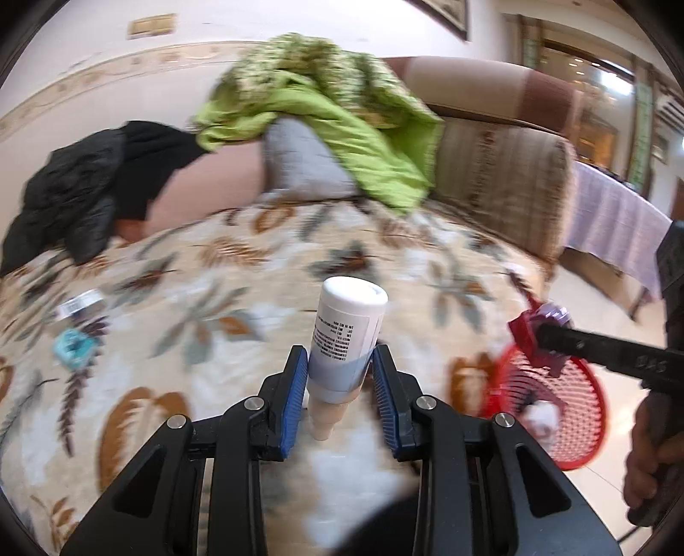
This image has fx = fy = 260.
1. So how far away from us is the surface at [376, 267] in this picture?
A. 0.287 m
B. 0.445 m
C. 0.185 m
B. 0.445 m
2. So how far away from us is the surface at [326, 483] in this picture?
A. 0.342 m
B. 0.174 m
B. 0.174 m
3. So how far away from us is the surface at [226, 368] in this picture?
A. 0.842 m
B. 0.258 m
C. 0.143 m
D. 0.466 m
B. 0.258 m
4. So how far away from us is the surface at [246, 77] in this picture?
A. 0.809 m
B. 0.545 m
B. 0.545 m
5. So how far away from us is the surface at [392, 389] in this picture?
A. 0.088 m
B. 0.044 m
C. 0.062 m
A. 0.088 m
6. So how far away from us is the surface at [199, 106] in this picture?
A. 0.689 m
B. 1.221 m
A. 0.689 m
